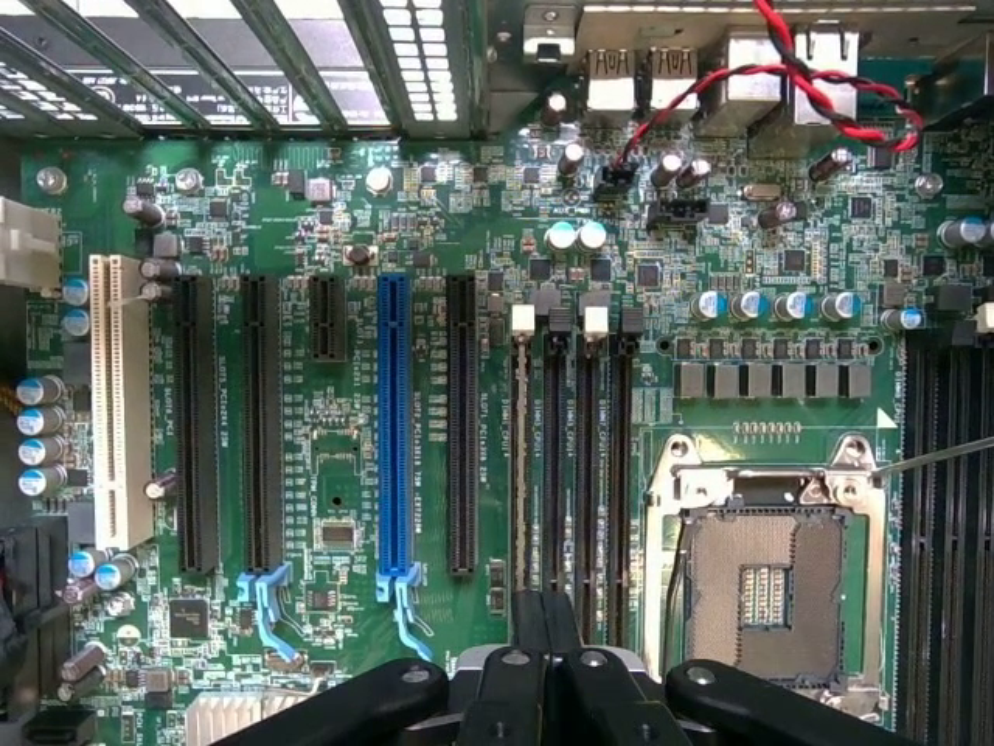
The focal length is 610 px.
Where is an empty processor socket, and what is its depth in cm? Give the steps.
Position in the image: (772, 583)
Opposite edges: (688, 597), (837, 597)
Apparent span = 837 − 688 = 149 px
Real span ≈ 4.8 cm
Depth = focal length × real span / apparent span = 610 × 4.8 / 149 = 19.7 cm
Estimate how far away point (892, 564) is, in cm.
19.5
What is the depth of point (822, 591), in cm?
19.4
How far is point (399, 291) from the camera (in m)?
0.188
